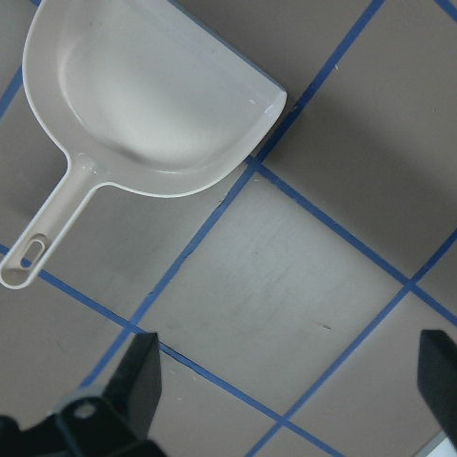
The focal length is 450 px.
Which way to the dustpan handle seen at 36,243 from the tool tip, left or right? Left.
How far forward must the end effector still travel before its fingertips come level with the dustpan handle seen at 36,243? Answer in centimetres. ~31.1 centimetres.
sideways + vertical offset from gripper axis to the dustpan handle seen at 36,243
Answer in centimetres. 25.6 centimetres left, then 4.4 centimetres down.
